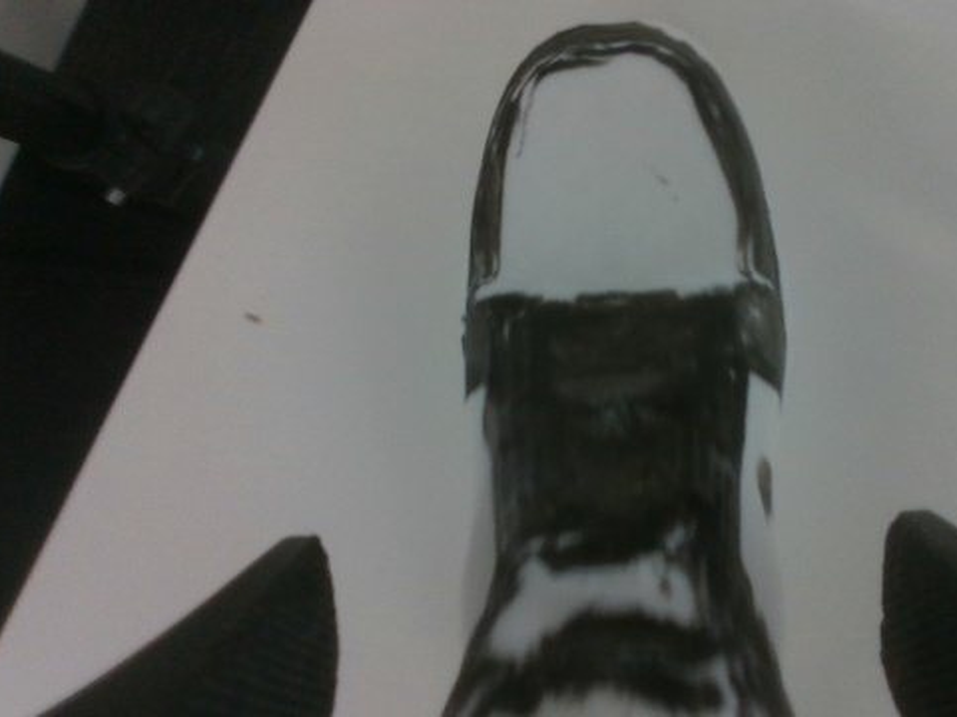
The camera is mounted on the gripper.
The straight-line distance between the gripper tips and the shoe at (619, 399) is 25 millimeters.
